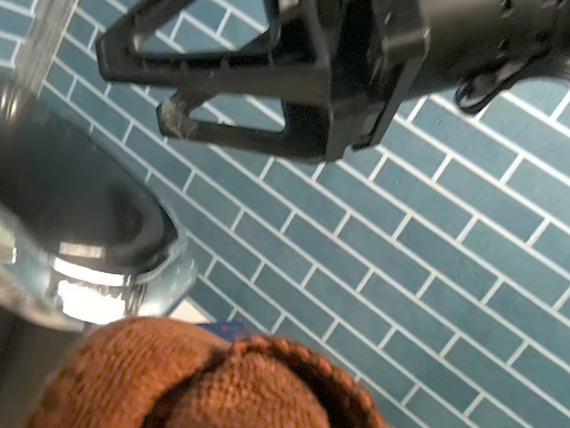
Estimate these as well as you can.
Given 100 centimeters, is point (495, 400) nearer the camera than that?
yes
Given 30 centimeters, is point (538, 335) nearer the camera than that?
no
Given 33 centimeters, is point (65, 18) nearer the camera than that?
no
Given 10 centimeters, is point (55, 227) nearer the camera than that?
no
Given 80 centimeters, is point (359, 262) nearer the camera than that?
yes
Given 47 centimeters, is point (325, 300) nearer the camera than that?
no
